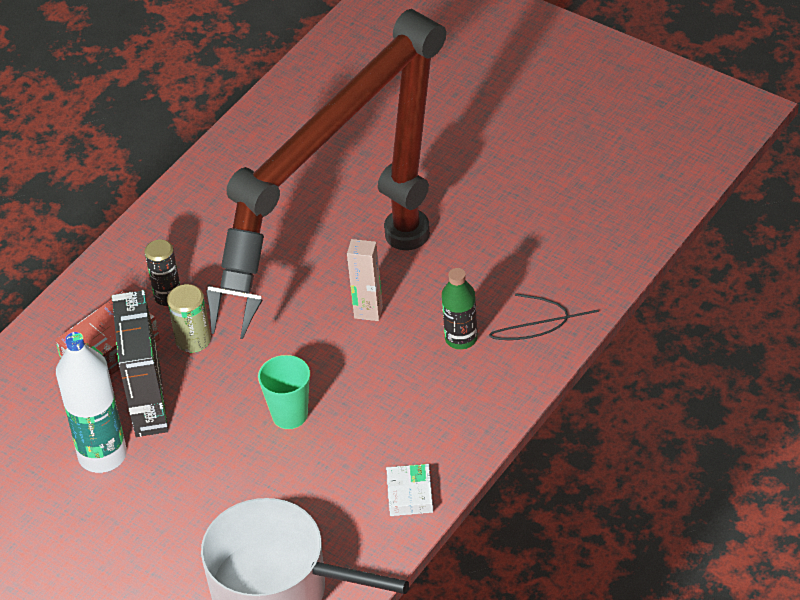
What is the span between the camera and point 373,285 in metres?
4.493

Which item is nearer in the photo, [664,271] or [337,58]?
[664,271]

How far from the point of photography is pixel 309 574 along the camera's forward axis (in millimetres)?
4058

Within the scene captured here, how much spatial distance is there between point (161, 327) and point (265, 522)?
0.548 m

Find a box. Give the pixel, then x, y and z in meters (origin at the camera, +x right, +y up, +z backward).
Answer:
[409, 490], at (0.016, -0.329, -4.266)

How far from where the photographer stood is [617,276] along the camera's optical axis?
15.101 feet

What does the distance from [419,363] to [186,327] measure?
0.428 m

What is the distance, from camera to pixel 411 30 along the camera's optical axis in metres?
4.368

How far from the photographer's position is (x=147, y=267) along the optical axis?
4693 millimetres

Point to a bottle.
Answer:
(90, 406)

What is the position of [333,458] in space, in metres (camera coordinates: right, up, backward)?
(-0.117, -0.280, -4.357)

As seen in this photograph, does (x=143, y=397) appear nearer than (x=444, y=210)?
Yes

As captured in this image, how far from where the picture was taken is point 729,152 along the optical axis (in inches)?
189.00

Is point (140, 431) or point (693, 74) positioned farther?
point (693, 74)

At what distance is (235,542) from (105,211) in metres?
1.931

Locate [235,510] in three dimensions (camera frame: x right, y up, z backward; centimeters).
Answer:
(-27.7, -35.5, -416.2)

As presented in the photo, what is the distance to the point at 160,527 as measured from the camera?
14.040ft

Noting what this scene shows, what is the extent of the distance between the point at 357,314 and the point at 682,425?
114.8 centimetres

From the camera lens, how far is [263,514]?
4190 millimetres
